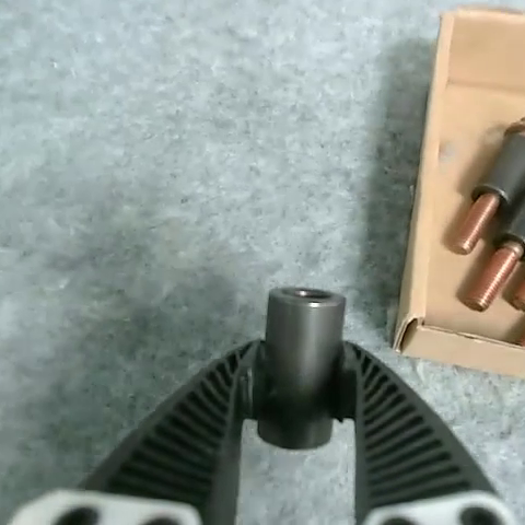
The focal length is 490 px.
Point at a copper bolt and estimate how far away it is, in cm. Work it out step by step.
Position in the image: (505, 257)
Edges: (473, 308), (516, 242)
Apparent span = sqrt((516 - 473)^2 + (308 - 242)^2) = 79 px
Actual span: about 3.4 cm
Distance = focal length * actual span / apparent span = 490 * 3.4 / 79 = 21.1 cm
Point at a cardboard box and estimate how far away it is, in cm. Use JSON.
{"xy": [505, 66], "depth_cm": 24.7}
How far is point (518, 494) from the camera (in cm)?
17.7
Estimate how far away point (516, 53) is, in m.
0.240
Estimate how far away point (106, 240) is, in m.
0.220
